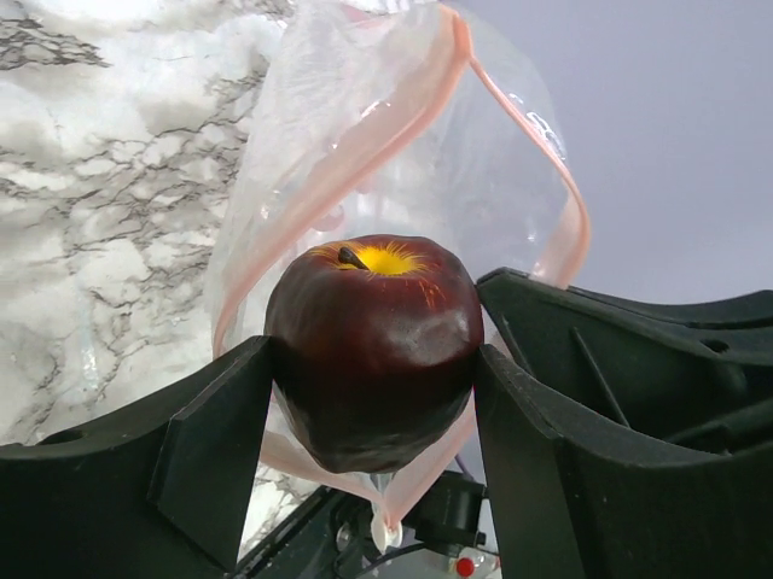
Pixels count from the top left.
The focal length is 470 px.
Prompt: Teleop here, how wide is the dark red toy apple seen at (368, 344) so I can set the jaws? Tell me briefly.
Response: I'd estimate 2.5 inches.

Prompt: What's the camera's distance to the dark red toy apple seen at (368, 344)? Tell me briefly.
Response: Somewhere near 4.8 inches.

